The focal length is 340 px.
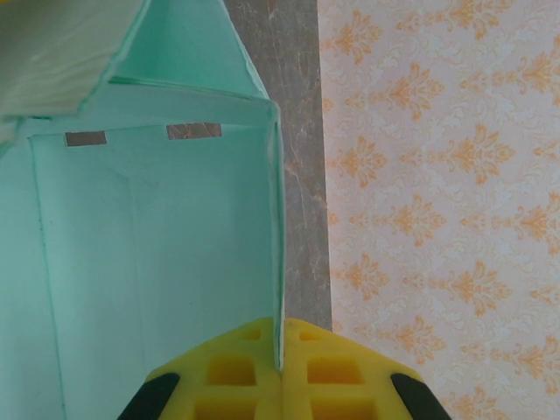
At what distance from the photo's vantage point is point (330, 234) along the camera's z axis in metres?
0.438

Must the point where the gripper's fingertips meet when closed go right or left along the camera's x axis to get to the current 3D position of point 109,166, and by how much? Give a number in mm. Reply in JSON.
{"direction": "left", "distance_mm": 65}

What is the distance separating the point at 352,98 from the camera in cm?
40.4

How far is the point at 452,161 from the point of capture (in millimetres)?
360

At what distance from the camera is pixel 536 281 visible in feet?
1.101

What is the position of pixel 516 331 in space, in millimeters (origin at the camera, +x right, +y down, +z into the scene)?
(241, 128, 349)

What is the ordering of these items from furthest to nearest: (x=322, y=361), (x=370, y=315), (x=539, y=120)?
1. (x=370, y=315)
2. (x=539, y=120)
3. (x=322, y=361)

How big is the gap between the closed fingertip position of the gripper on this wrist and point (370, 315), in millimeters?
365

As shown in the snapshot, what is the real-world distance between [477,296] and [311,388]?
37.1cm

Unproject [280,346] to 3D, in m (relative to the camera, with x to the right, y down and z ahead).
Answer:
(-0.001, 0.029, 0.071)

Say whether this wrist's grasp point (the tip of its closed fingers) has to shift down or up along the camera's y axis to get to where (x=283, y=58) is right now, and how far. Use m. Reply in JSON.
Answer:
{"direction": "up", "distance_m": 0.176}

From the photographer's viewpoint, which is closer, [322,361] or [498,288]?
[322,361]

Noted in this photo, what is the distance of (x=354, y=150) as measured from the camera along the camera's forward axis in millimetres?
411

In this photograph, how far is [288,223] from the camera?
0.330 metres

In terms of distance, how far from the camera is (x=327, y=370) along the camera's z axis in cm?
7.3

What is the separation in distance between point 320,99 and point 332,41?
7.7 cm

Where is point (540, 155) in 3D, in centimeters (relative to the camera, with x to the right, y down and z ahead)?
(24.4, -4.9, 32.2)

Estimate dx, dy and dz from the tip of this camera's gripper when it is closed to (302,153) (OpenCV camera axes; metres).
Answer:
(0.019, -0.091, 0.262)

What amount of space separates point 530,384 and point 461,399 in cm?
7.3

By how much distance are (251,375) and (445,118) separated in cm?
36.2

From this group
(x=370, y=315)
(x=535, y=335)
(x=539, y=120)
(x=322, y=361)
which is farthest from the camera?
(x=370, y=315)

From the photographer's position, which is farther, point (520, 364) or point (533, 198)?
point (520, 364)

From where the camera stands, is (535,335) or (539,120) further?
(535,335)

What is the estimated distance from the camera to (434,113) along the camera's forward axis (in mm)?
363

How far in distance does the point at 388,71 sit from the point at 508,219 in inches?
7.92

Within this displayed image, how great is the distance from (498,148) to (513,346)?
0.677ft

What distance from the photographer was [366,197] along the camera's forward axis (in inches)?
16.19
